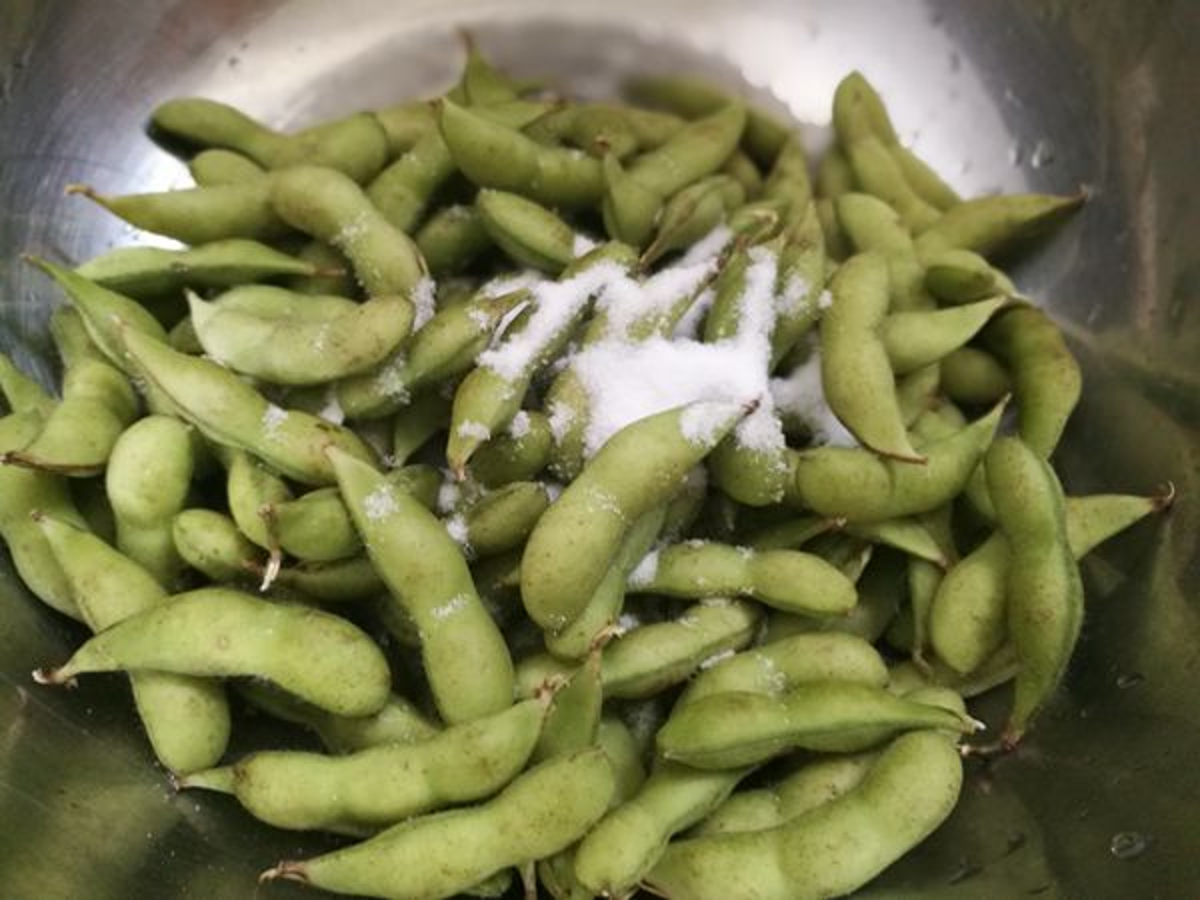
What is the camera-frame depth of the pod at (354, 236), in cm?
22.4
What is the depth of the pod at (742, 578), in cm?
20.0
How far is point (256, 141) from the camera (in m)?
0.228
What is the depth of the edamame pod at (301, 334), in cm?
20.7
